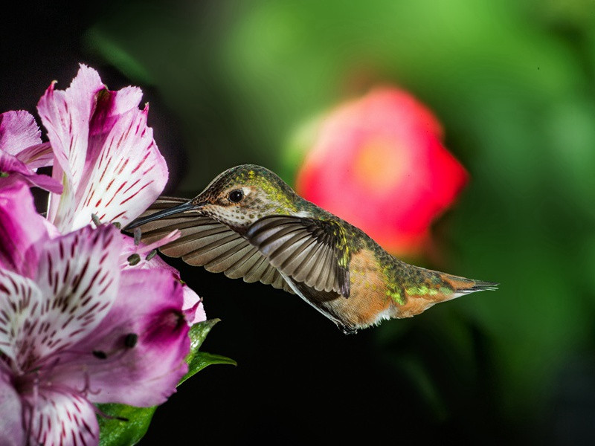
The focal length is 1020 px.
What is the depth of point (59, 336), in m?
0.176
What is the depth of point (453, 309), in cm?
32.5
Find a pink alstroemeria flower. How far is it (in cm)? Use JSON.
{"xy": [105, 163], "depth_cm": 19.6}
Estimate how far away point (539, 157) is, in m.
0.329
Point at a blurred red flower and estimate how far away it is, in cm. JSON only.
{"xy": [382, 168], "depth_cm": 32.2}
